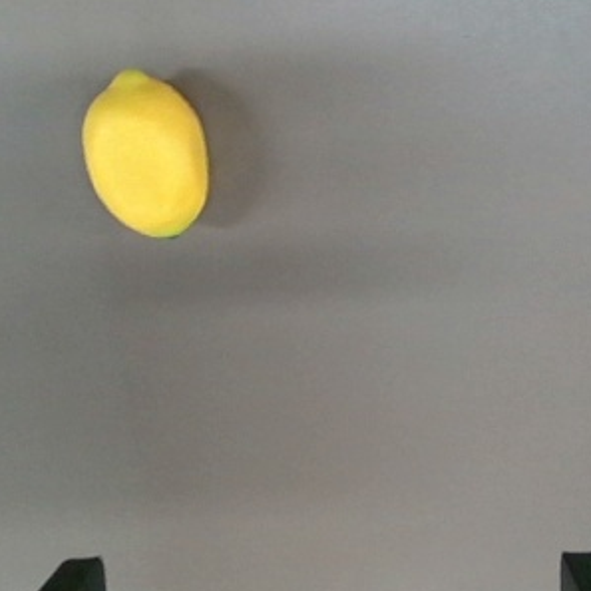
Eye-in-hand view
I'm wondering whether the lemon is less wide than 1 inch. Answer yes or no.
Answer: No
